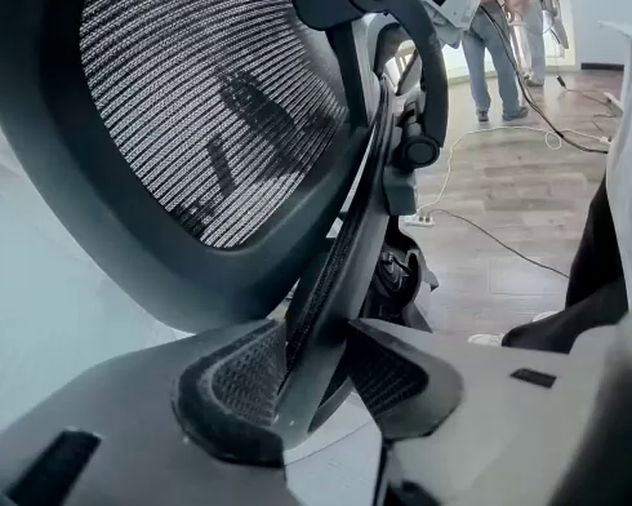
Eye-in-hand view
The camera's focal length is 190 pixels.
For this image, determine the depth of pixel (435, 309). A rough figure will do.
86 cm
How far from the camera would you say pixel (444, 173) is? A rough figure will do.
115 cm
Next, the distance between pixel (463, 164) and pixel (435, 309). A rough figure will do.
103 cm
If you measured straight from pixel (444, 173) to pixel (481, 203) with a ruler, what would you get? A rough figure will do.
36 cm
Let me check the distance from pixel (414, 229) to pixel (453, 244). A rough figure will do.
24 cm
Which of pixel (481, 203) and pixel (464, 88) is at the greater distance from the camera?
pixel (464, 88)
